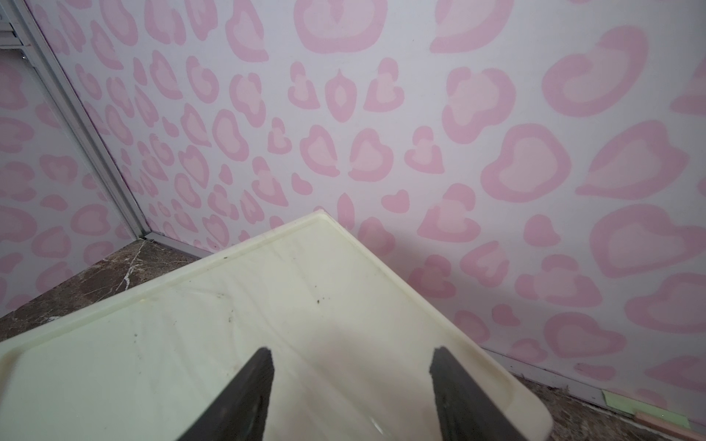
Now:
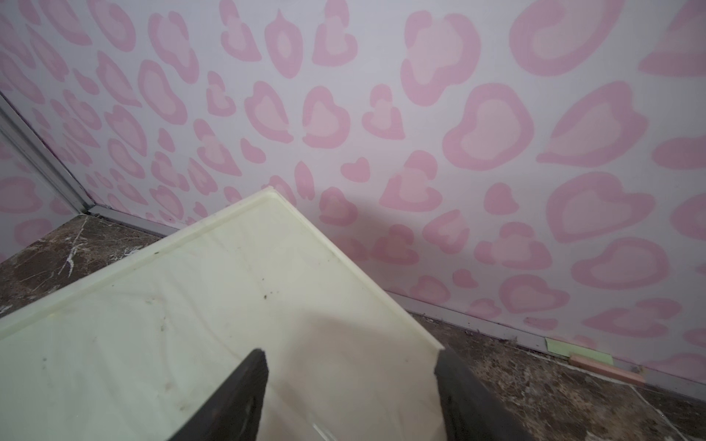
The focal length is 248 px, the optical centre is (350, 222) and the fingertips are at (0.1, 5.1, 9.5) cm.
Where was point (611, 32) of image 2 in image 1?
[640, 76]
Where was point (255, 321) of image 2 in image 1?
[309, 320]
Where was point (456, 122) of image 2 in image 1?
[494, 157]
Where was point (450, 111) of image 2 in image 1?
[488, 148]
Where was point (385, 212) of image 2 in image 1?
[422, 243]
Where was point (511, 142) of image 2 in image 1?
[549, 175]
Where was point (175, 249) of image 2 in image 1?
[240, 256]
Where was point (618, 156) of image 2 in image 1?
[661, 188]
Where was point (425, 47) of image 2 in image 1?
[465, 95]
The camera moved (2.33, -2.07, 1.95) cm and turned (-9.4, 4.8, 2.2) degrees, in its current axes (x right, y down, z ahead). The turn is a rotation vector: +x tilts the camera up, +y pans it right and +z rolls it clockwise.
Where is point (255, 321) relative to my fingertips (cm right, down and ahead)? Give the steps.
Same point in image 1: (309, 320)
Lens distortion: small
With the camera's turn undone = (309, 320) rotated by (9.4, -4.8, -2.2) degrees = (293, 278)
Shift in y = 278 - 321 = -43 px
Pixels from centre = 278 - 222 = 56 px
Depth = (focal length × move down - pixels from centre × move ahead) / shift = (248 × (-2.07) - 56 × 1.95) / (-43) = (-513.36 - 109.2) / (-43) = -622.56 / (-43) = 14.5 cm
Right of the camera ≈ -5.5 cm
Down from the camera ≈ 5.4 cm
From the fingertips = (right, down, depth) - fingertips = (-5.5, 5.4, 14.5) - (0.1, 5.1, 9.5) = (-5.6, 0.3, 5.0) cm
Would closing now pinch that exact spot? no
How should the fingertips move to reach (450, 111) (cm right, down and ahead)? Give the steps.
Same point in image 1: (488, 148)
Lens distortion: small
With the camera's turn undone = (488, 148) rotated by (9.4, -4.8, -2.2) degrees = (466, 100)
Shift in x = 466 - 450 = 16 px
Pixels from centre = 466 - 350 = 116 px
Depth = (focal length × move right - pixels from centre × move ahead) / shift = (248 × 2.33 - 116 × 1.95) / 16 = (577.84 - 226.2) / 16 = 351.64 / 16 = 22.0 cm
Right of the camera ≈ 9.0 cm
Down from the camera ≈ -9.2 cm
From the fingertips = (right, down, depth) - fingertips = (9.0, -9.2, 22.0) - (0.1, 5.1, 9.5) = (8.9, -14.3, 12.5) cm
Would closing now pinch that exact spot? no
